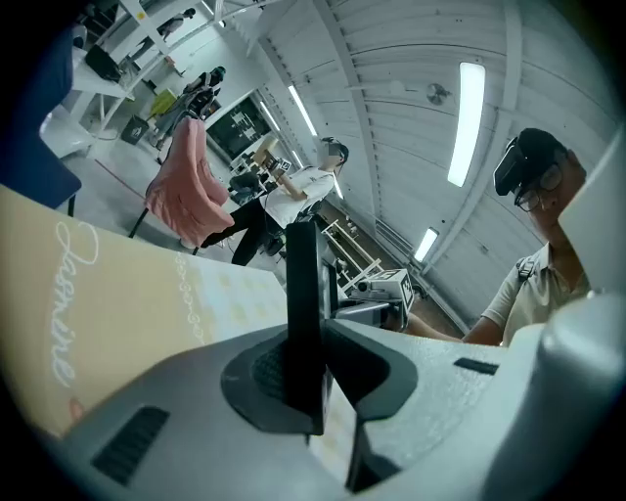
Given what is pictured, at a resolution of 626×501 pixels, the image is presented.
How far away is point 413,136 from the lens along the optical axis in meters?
1.530

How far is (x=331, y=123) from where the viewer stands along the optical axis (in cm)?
279.6

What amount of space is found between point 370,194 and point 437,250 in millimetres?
1965

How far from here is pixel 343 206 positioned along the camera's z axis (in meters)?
5.117

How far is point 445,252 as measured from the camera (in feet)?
8.190

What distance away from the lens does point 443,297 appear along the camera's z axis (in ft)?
10.074

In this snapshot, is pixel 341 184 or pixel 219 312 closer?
pixel 219 312

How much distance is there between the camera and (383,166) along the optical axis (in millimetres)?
2549

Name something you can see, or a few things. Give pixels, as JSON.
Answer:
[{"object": "person", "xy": [304, 196]}, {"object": "dark bar", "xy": [304, 313]}]

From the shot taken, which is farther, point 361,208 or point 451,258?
point 361,208

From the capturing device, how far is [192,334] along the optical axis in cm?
14.4

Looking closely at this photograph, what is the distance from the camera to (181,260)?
0.654 feet

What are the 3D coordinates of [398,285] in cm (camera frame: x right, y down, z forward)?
(13.4, 5.6, 21.7)

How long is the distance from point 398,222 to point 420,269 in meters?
1.389

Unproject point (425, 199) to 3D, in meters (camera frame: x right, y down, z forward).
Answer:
(1.937, -0.894, 2.163)

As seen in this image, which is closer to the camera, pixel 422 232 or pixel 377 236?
pixel 422 232

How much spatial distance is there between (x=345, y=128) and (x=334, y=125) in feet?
1.330

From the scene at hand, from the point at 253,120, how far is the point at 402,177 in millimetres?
5560
